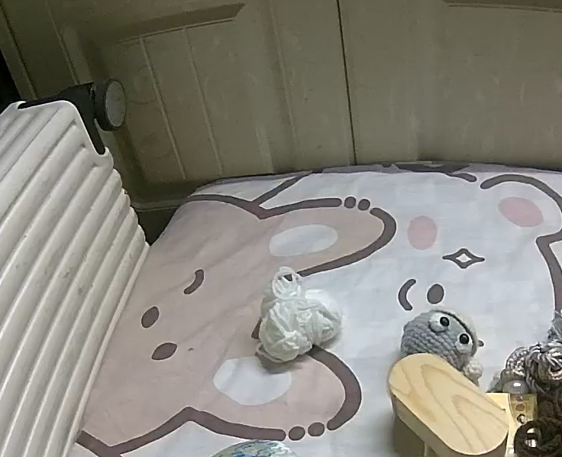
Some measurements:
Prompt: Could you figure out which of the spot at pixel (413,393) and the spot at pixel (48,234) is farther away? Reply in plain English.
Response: Comparing the spot at pixel (48,234) and the spot at pixel (413,393), the more distant object is the spot at pixel (48,234).

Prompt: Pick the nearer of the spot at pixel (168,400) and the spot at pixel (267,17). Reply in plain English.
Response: From the camera's viewpoint, the closer of the spot at pixel (168,400) and the spot at pixel (267,17) is the spot at pixel (168,400).

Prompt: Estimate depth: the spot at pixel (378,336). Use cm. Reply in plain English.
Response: The estimated depth of the spot at pixel (378,336) from the camera is 43.9cm.

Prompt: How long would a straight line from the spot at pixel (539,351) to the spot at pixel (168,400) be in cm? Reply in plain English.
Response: The real-world distance between the spot at pixel (539,351) and the spot at pixel (168,400) is approximately 28.3cm.

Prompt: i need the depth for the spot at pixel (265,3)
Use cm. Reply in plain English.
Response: The spot at pixel (265,3) has a depth from the camera of 52.6cm.

